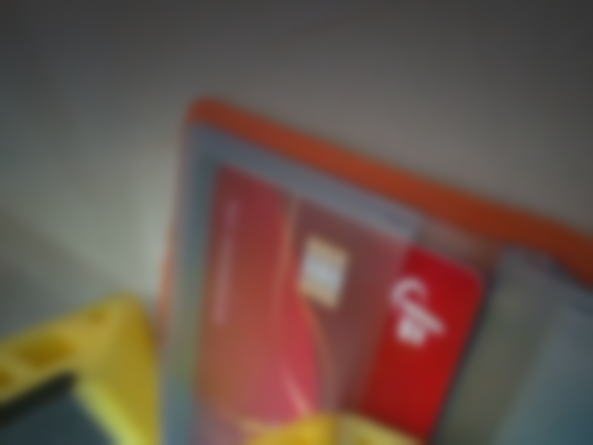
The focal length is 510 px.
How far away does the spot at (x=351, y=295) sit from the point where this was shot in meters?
0.090 m
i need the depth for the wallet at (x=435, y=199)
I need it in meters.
0.079 m
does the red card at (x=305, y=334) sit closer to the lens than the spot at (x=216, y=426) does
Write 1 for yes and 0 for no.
1
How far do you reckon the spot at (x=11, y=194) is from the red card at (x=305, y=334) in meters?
0.122 m
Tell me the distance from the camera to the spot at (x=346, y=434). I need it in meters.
0.079 m
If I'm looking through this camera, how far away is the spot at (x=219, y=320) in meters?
0.114 m
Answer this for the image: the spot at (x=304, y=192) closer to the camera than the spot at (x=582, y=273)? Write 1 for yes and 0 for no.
0
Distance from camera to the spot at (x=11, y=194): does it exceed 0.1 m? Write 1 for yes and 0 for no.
1
